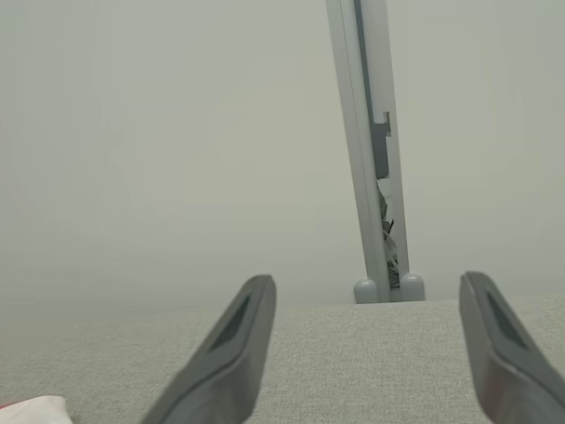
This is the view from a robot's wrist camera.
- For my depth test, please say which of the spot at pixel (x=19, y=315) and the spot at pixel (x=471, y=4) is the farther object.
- The spot at pixel (x=19, y=315).
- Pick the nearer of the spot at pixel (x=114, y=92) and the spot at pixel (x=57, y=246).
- The spot at pixel (x=114, y=92).
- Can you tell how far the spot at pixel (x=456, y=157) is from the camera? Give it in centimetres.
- 63.6 cm.
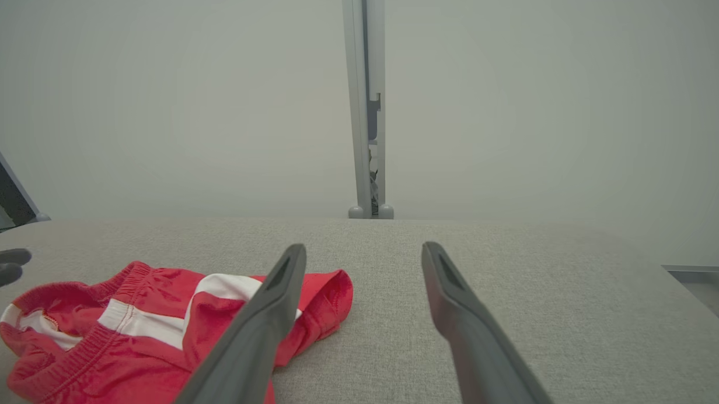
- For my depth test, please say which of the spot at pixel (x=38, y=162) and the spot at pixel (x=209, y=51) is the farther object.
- The spot at pixel (x=38, y=162).
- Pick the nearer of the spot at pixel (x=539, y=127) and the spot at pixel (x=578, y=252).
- The spot at pixel (x=578, y=252).
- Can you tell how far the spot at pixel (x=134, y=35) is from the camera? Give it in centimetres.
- 60.3 cm.
